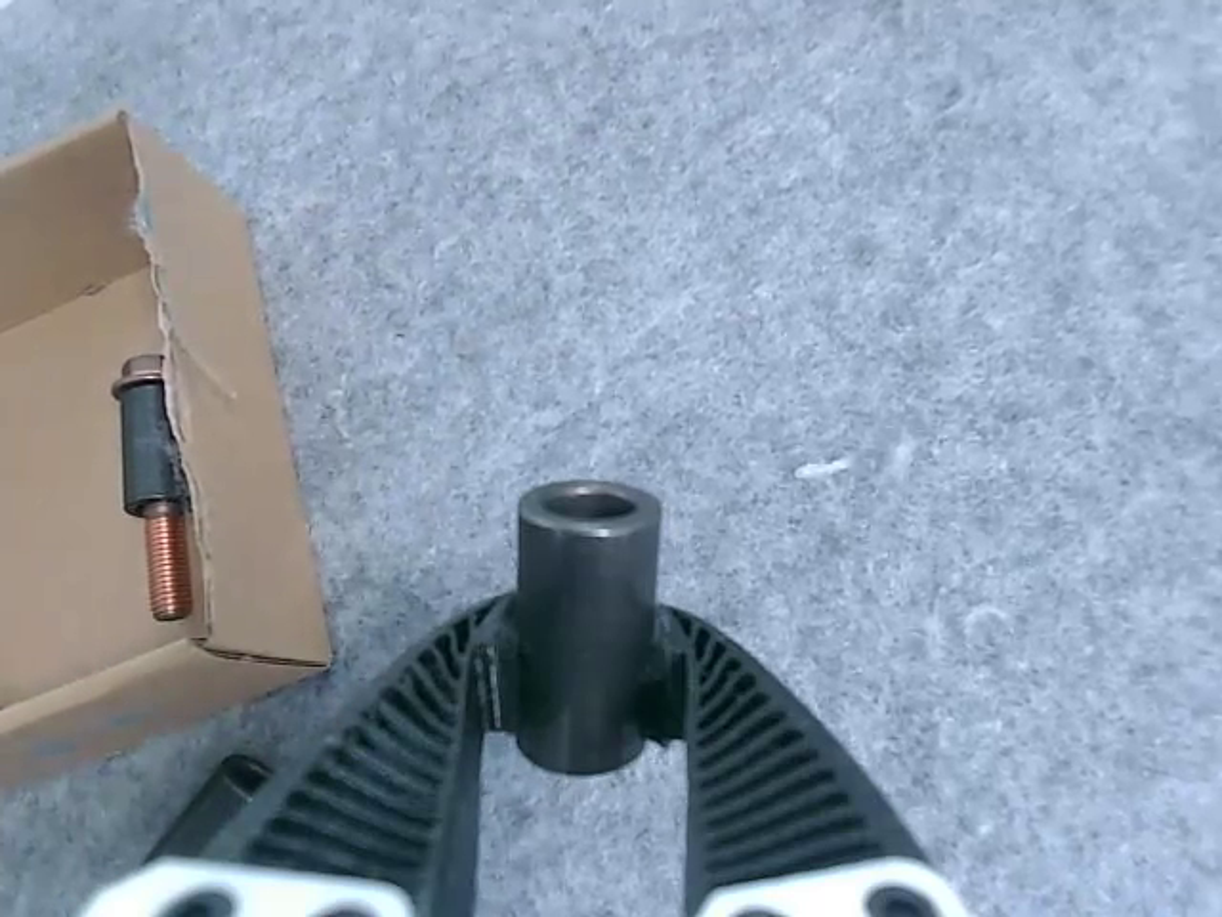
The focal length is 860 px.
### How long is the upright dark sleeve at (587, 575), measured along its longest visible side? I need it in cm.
4.1 cm

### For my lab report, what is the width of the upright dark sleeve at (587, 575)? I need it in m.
0.019 m

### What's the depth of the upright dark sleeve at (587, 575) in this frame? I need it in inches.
4.5 in

